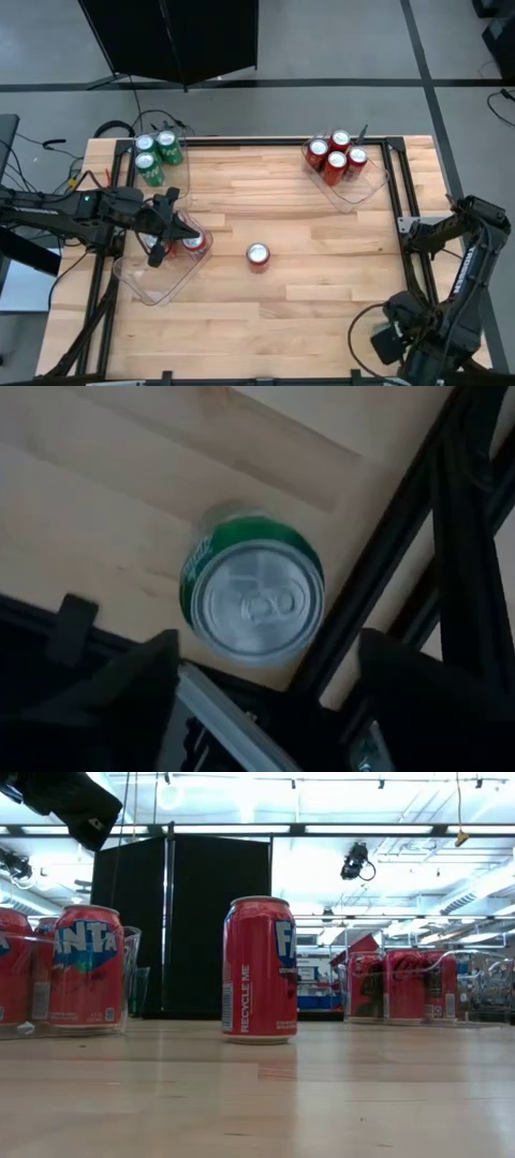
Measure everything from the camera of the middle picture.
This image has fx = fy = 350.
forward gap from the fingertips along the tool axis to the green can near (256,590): 3.4 cm.
